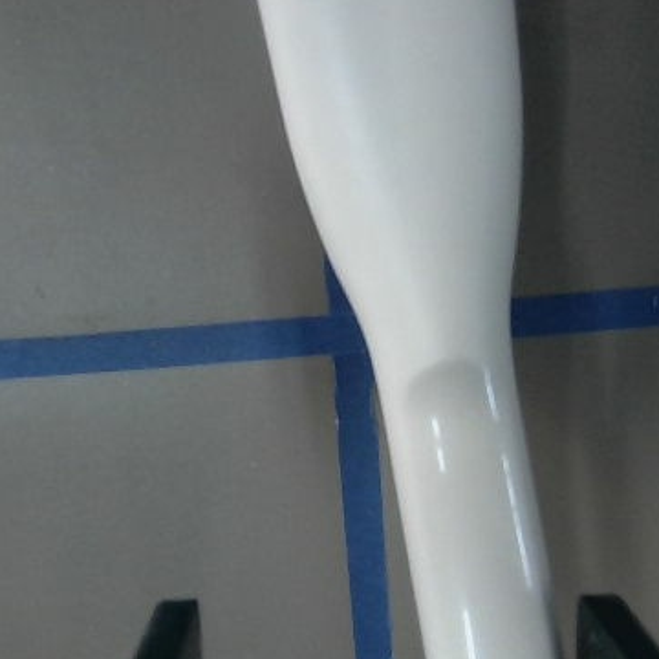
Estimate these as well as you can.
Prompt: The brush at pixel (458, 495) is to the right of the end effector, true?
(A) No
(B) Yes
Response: (B) Yes

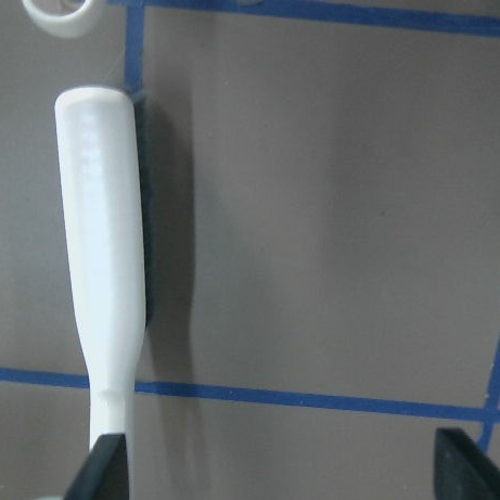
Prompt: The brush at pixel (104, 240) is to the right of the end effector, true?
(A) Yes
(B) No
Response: (B) No

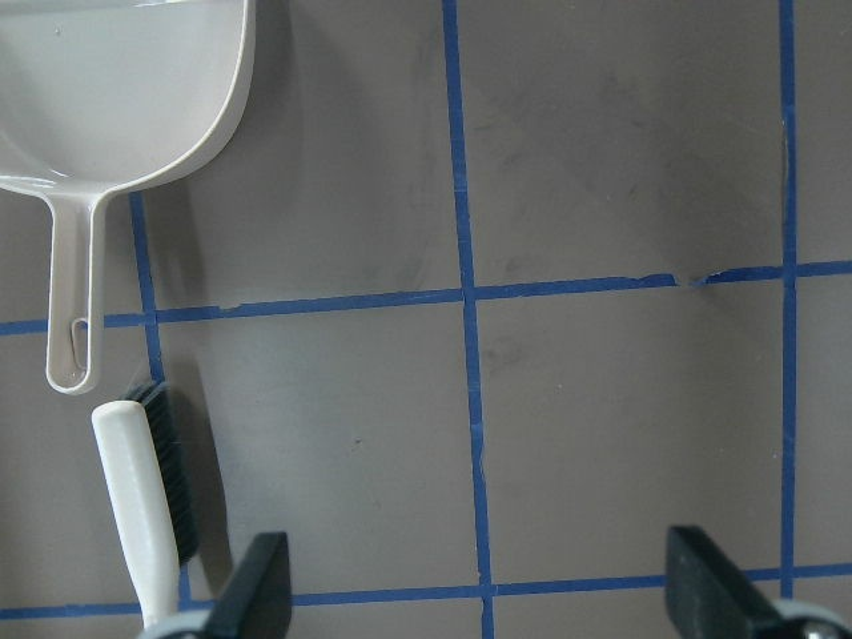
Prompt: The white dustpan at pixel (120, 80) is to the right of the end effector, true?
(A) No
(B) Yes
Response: (A) No

